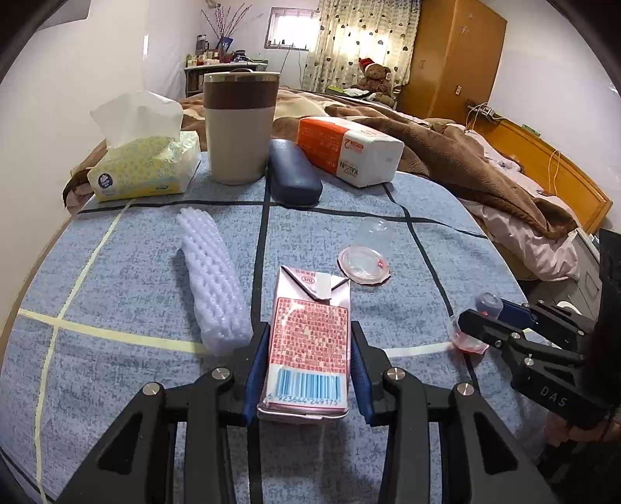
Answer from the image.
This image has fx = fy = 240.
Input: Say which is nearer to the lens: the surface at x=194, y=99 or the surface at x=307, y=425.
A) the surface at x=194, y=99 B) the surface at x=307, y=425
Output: B)
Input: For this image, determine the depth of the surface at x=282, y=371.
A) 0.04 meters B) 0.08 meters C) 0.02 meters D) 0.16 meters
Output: B)
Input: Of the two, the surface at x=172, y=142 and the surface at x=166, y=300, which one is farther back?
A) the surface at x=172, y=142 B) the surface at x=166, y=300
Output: A)
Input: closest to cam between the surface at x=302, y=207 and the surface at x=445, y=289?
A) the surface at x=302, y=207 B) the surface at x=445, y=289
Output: B)
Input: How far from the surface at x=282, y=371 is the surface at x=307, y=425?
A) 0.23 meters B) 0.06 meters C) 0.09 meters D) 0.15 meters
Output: B)
